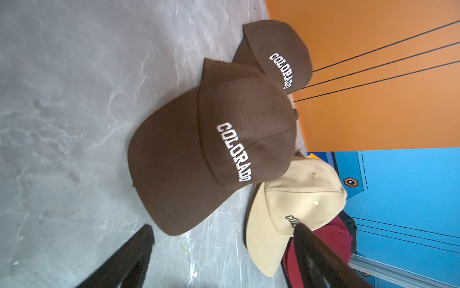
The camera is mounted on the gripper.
Seen from the wrist camera, the brown cap near 214,143 sits off the gripper axis vertically, at 5 millimeters up.
The gap from the gripper tips to the beige cap near 305,197 is around 248 millimeters.
In the pointing direction, the distance still to close between the jaws and the brown cap near 214,143 is 96 millimeters.
With respect to the gripper tips, the lateral displacement of the brown cap near 214,143 is 12 millimeters to the left.
